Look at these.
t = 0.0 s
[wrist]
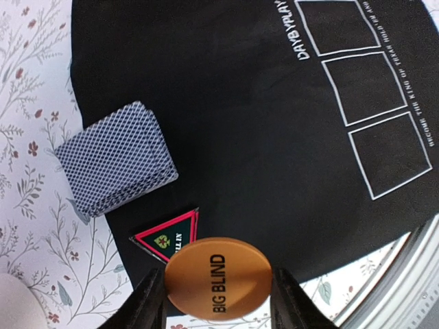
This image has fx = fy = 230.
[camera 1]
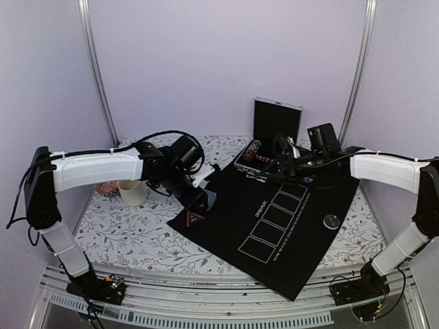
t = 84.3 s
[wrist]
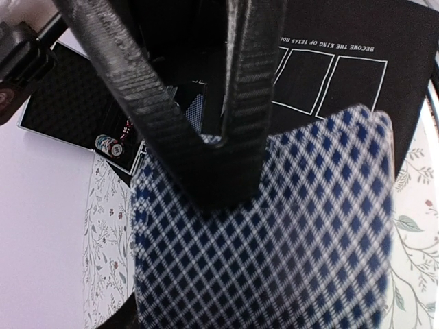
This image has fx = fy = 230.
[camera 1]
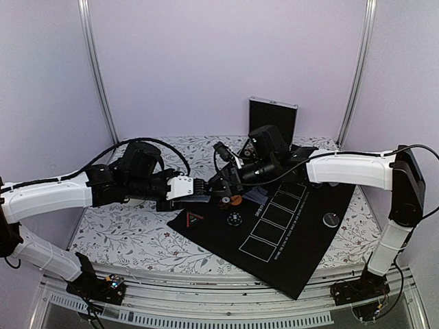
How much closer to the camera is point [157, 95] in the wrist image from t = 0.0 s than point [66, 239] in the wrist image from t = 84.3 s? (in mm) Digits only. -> 287
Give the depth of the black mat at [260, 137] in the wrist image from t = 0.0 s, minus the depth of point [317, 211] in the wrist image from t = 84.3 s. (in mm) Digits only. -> 155
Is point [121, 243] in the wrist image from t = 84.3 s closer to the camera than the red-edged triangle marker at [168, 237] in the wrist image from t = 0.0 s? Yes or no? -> no
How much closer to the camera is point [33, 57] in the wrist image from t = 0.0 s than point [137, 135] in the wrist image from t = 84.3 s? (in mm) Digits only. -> 248
